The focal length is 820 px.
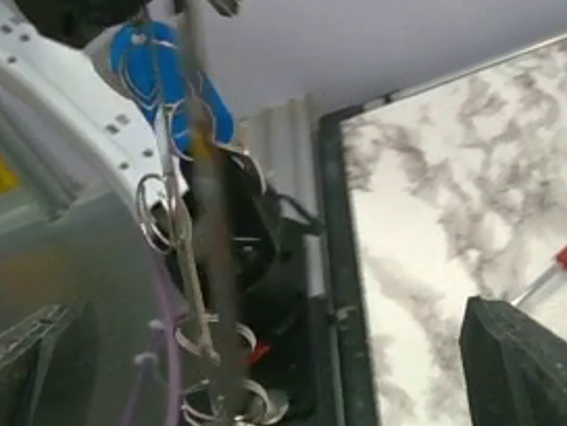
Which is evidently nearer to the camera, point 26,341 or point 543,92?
point 26,341

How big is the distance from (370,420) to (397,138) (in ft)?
0.966

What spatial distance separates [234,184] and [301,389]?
6.21 inches

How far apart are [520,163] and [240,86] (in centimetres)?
31.8

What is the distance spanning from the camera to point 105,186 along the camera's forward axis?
900 millimetres

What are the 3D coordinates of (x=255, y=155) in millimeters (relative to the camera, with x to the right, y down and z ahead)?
(-28, -58, 834)

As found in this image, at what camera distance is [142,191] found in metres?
0.545

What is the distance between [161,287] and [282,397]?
0.186 m

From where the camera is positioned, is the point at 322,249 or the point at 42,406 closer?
the point at 42,406

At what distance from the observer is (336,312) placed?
63.9 centimetres

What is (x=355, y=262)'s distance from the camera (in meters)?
0.669

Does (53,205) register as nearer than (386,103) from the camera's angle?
No

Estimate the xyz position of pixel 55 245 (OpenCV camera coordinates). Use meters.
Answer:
(-0.241, 0.034, 0.871)

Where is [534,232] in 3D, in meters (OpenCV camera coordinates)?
(0.189, 0.015, 0.608)

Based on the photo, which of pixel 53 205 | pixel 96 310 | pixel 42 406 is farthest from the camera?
pixel 53 205

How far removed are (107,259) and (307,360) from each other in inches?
11.22

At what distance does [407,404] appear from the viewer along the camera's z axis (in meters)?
0.551

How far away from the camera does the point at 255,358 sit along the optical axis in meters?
0.630

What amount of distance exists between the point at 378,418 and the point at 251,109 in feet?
1.374

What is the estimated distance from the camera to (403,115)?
0.777 m

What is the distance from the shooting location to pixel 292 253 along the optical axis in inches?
27.50

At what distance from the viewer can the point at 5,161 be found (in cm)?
87.2

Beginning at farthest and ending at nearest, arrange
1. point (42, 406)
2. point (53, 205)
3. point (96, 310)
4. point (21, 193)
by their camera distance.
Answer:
point (21, 193) → point (53, 205) → point (96, 310) → point (42, 406)
